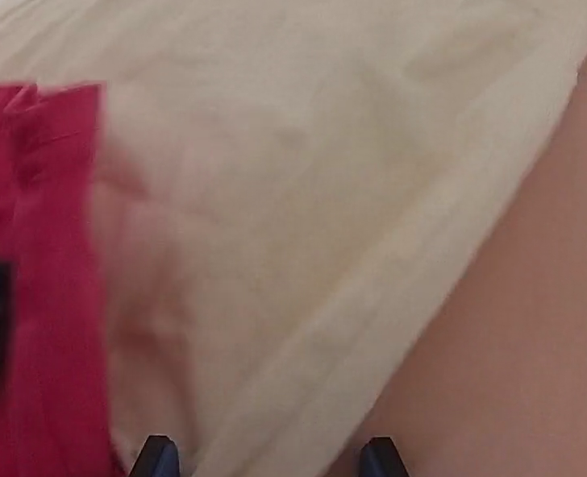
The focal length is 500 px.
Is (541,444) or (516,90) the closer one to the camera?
(541,444)

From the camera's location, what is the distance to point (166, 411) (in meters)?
0.110

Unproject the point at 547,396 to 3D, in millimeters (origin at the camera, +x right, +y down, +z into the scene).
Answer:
(60, 34, 100)

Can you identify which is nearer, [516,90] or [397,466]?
[397,466]

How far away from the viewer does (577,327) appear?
10.8 cm

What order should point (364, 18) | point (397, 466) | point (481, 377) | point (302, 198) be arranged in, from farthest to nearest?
1. point (364, 18)
2. point (302, 198)
3. point (481, 377)
4. point (397, 466)

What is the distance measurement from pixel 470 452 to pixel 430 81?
0.110 m

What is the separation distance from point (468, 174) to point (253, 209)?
0.059 metres

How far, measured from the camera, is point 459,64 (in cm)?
15.3

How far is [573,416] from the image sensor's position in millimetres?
97

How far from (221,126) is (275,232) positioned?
0.140 ft

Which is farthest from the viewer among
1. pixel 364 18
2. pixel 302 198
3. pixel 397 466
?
pixel 364 18

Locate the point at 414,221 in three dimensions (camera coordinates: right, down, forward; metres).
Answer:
(0.031, -0.005, 0.125)

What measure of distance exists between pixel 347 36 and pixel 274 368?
0.114 metres

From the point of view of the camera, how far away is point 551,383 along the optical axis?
0.102 meters

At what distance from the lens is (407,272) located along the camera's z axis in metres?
0.118

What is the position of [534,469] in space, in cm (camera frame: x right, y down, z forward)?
(5.4, 4.9, 9.2)

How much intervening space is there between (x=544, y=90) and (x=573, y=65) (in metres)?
0.024

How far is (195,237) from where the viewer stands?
0.130m

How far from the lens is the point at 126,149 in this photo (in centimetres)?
15.2

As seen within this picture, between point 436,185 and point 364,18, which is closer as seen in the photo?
point 436,185

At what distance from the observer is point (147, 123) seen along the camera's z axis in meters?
0.156
